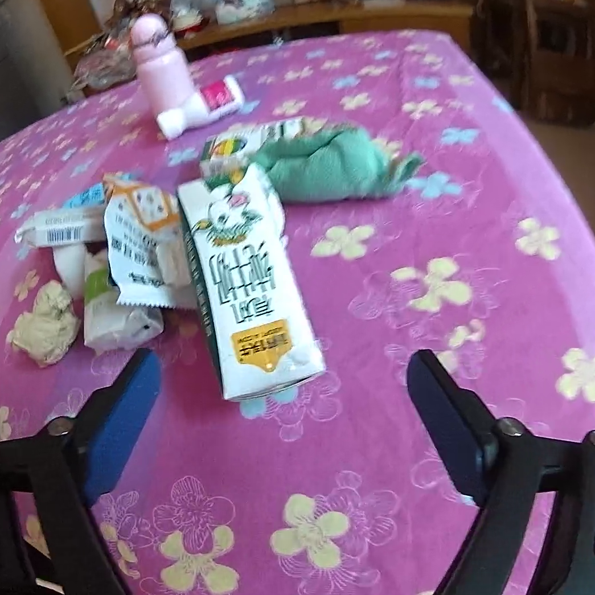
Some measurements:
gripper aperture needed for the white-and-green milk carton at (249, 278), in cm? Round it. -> 4
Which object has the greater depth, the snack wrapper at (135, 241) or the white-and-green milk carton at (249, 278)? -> snack wrapper
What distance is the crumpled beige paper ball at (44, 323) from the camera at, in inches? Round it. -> 8
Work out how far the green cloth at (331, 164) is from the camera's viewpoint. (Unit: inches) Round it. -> 9
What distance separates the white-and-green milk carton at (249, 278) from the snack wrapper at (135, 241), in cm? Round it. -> 9
